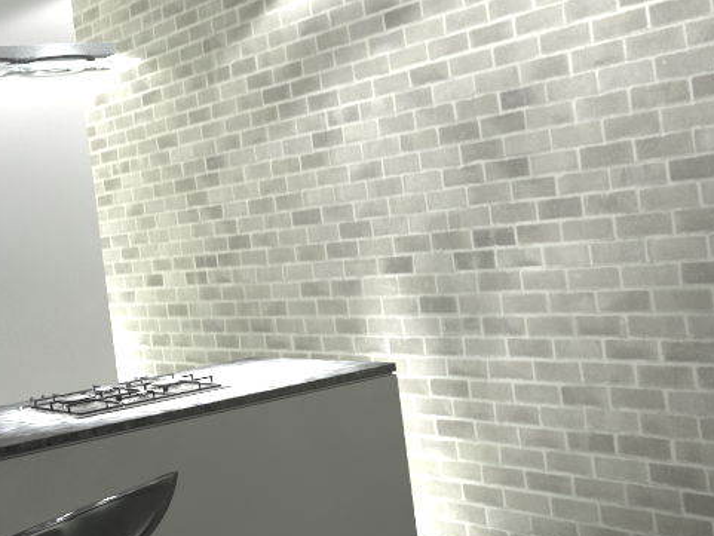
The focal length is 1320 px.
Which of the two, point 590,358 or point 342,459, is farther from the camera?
point 590,358

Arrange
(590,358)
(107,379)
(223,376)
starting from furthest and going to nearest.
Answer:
(107,379) → (590,358) → (223,376)

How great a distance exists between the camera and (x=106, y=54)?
4.31 metres

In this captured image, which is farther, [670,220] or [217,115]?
[217,115]

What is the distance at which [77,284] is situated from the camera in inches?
219

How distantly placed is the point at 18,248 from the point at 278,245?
59.8 inches

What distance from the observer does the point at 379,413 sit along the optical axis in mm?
4084

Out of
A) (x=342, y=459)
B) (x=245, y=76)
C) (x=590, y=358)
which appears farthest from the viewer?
(x=245, y=76)

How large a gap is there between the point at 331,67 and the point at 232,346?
1824 mm

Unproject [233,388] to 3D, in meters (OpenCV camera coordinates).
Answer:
(-0.37, 0.36, 4.01)

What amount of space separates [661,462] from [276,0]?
2948 millimetres

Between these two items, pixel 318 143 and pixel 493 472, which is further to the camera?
pixel 318 143

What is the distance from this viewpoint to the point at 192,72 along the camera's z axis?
7069 mm

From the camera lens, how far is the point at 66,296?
5526 mm

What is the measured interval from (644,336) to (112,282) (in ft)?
14.6

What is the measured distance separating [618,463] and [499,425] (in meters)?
0.65

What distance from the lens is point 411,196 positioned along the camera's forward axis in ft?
18.4

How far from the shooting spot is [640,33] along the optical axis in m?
4.43

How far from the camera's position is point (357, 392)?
4.04 meters

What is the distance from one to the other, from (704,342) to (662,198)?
1.64ft

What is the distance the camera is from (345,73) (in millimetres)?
5896

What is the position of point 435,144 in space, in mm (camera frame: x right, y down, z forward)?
(326, -510, 5427)

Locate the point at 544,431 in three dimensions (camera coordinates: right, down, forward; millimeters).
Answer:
(722, 628, 5114)
